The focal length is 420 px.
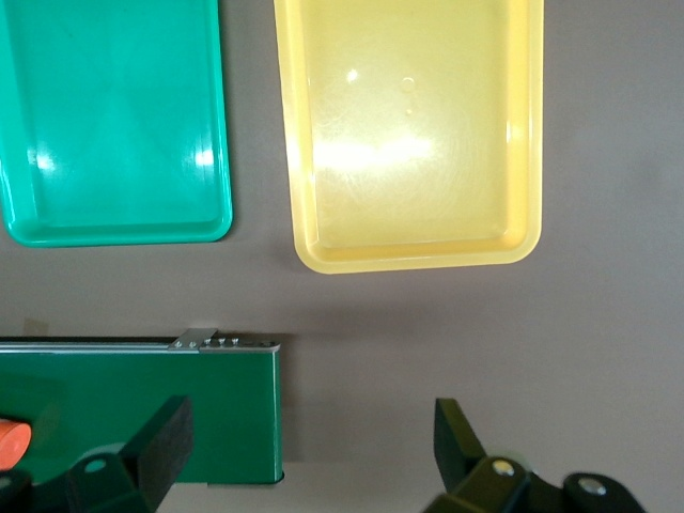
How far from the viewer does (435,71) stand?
43.9 centimetres

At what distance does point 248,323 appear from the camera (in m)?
0.487

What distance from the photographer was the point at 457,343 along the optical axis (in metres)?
0.487

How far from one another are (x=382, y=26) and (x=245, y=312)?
1.146 feet

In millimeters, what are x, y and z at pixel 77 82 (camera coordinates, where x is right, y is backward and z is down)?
(-292, -447, -192)

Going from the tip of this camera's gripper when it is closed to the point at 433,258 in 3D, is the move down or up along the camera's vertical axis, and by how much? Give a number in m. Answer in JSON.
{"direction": "up", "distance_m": 0.060}

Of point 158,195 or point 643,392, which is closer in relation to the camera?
point 158,195

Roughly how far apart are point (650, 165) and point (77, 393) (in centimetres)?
66.6

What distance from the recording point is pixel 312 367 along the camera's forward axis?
494mm

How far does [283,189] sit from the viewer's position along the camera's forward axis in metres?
0.462

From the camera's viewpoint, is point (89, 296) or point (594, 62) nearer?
point (594, 62)

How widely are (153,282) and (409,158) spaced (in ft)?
1.071

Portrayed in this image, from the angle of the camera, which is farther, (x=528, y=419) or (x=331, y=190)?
(x=528, y=419)

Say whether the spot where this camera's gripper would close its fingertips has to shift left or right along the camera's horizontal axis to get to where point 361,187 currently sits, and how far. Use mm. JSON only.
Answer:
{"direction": "right", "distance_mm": 30}

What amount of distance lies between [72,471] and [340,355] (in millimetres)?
398

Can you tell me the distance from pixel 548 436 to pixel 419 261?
281mm

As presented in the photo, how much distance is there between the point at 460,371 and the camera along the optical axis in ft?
1.616

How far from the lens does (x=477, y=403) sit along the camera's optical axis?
49.9cm

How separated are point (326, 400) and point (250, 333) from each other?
0.122 meters

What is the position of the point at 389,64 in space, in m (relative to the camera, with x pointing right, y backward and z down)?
(0.048, -0.439, -0.206)

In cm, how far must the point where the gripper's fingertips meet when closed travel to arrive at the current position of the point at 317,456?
39.7

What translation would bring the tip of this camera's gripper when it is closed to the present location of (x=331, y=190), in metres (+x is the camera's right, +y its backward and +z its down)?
(-0.003, -0.297, -0.135)

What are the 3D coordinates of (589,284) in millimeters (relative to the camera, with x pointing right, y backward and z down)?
(282, -474, 31)

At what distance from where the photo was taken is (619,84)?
438 mm

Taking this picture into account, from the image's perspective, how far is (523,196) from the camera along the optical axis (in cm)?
44.6
